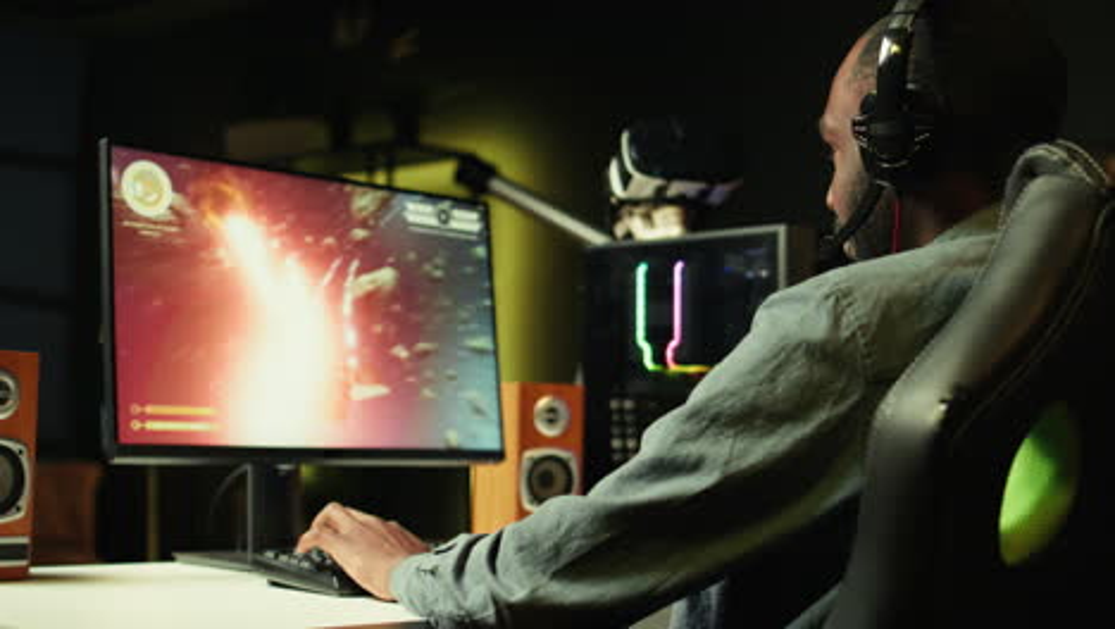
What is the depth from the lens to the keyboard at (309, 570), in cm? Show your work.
Opposite edges: (253, 570), (364, 589)
Physical size across the line of sight ≈ 11.7 cm
Size in the image = sqrt((364 - 253)^2 + (589 - 570)^2) = 113 px
Focal length ≈ 1370 px
Distance = focal length * physical size / size in the image = 1370 * 11.7 / 113 = 141.8 cm
